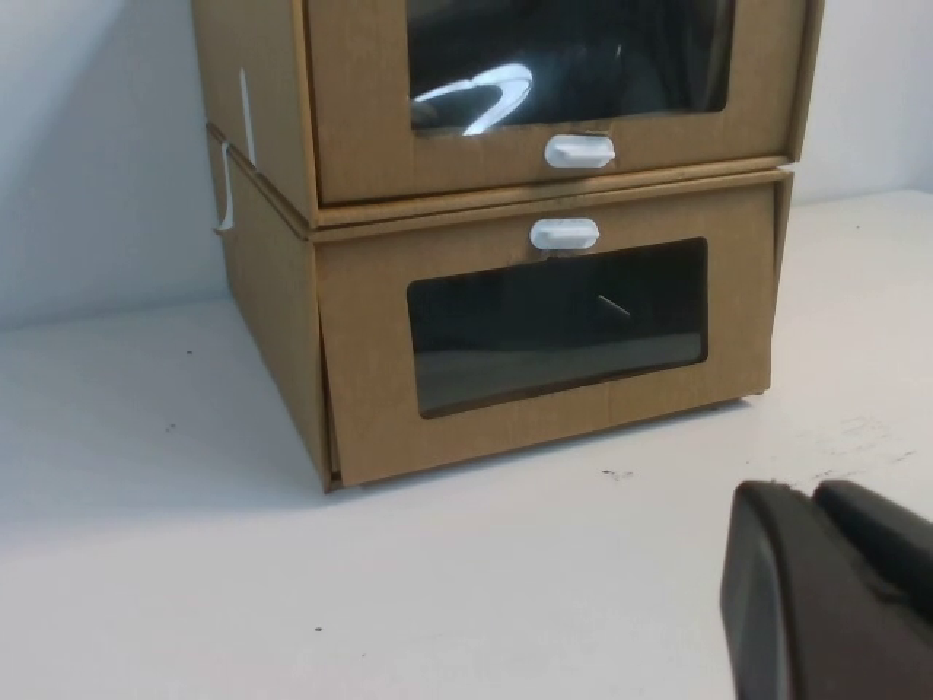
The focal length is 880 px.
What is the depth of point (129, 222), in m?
0.683
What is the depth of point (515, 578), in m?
0.396
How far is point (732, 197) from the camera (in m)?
0.477
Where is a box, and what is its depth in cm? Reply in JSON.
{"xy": [315, 83], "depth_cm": 38.4}
